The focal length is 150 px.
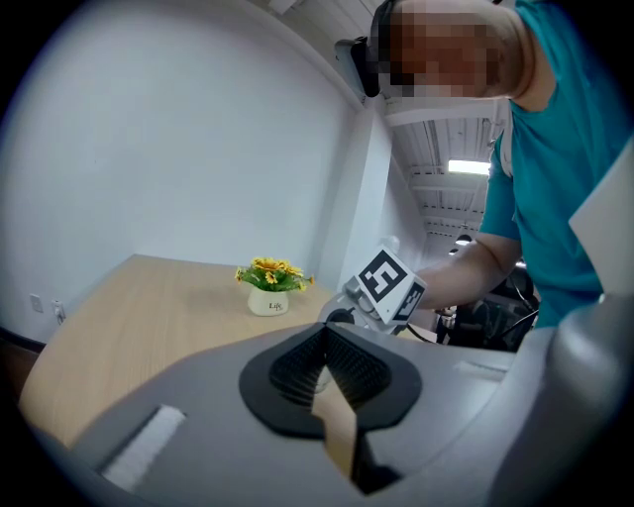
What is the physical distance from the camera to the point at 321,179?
1.14 metres

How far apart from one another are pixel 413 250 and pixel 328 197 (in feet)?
12.65

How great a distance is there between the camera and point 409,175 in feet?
8.23

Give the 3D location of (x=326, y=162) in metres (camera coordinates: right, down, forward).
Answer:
(0.068, -0.749, 1.130)

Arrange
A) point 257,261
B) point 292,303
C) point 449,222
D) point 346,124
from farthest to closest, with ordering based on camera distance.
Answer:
point 449,222, point 346,124, point 292,303, point 257,261

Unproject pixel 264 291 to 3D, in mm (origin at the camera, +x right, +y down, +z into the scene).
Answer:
(-145, 106, 388)

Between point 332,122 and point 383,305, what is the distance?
4.944ft

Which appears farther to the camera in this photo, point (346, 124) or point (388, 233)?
point (388, 233)

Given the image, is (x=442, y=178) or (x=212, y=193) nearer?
(x=212, y=193)

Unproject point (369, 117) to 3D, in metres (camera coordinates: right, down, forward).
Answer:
(0.502, -1.345, 1.136)

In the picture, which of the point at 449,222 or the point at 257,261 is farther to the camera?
the point at 449,222

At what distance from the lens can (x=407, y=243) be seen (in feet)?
11.03

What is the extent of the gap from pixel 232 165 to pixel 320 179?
67.0 centimetres

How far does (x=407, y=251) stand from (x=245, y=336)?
404.1 centimetres

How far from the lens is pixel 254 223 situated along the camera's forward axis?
85.0 cm

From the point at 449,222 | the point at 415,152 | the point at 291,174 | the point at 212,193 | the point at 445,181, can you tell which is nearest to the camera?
the point at 212,193

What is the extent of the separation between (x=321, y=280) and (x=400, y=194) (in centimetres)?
232.2

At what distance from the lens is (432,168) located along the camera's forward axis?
2.16 m

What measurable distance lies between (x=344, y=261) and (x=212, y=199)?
994 millimetres

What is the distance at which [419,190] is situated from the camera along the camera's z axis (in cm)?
315.6

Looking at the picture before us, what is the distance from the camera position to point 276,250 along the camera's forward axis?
1001mm

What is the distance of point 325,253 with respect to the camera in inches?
51.49

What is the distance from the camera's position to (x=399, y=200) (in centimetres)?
248.7
